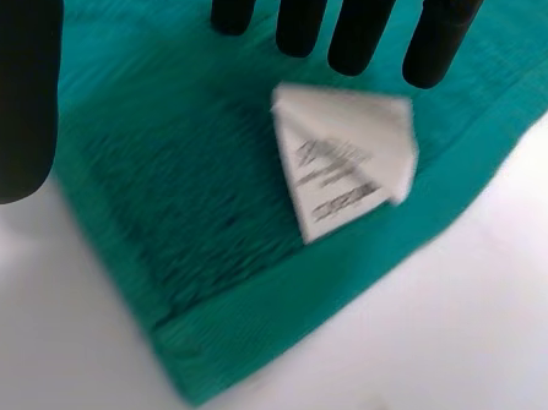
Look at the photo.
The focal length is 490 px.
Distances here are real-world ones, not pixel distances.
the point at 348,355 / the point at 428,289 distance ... 0.04 metres
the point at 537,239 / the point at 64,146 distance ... 0.17 metres
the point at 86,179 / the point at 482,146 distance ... 0.15 metres
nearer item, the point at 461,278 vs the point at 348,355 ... The point at 348,355
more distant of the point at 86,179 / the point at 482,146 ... The point at 482,146
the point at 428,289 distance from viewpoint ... 0.15 metres
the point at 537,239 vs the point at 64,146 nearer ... The point at 64,146
